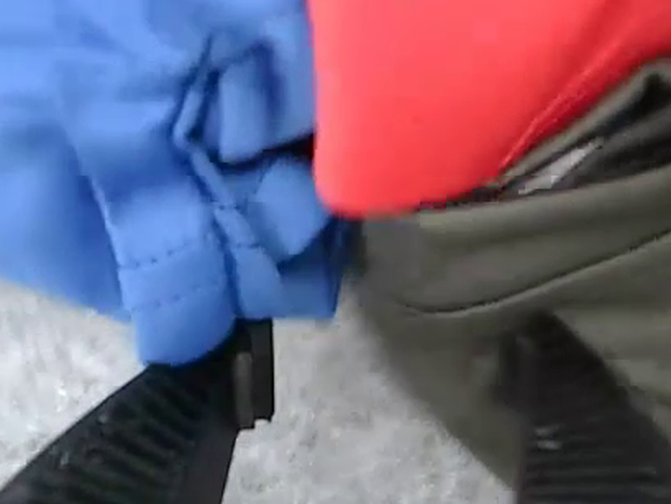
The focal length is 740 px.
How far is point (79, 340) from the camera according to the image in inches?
5.50

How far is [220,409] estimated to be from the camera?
0.356ft

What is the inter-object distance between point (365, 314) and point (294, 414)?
0.025 metres

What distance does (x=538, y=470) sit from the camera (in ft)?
0.292

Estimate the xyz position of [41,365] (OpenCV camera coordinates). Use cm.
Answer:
(-5.5, 2.1, 14.1)

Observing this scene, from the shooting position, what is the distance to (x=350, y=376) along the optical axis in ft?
0.474

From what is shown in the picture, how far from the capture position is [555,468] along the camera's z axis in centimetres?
8.9

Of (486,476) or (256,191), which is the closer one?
(256,191)

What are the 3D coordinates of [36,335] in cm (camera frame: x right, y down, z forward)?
(-5.6, 1.6, 13.9)

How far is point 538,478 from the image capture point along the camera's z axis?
0.288 feet

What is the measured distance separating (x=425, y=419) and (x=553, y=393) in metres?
0.048

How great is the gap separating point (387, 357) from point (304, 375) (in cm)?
1.6

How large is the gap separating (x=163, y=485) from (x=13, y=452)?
0.074m

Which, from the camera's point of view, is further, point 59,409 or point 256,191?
point 59,409

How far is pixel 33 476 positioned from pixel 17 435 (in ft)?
0.215

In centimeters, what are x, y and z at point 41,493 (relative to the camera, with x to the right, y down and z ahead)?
(-3.3, 2.7, 8.5)

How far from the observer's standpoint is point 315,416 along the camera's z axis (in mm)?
147

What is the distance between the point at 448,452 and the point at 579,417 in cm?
5.7

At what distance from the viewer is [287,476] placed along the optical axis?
15.2 cm

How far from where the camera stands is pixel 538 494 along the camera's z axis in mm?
85
